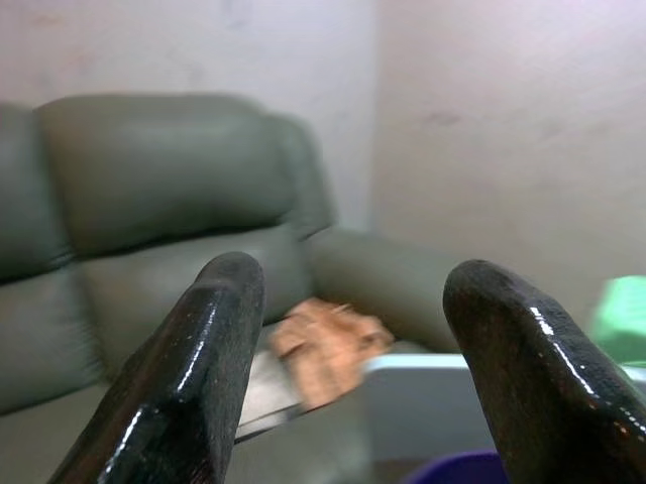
For this image, determine the depth of the point at (138,263). 89.0 centimeters
Check if the point at (211,332) is closer to camera than the point at (595,135). Reply YES or NO. YES
Please report the distance between the lens and the point at (56,47). 95.8 centimeters
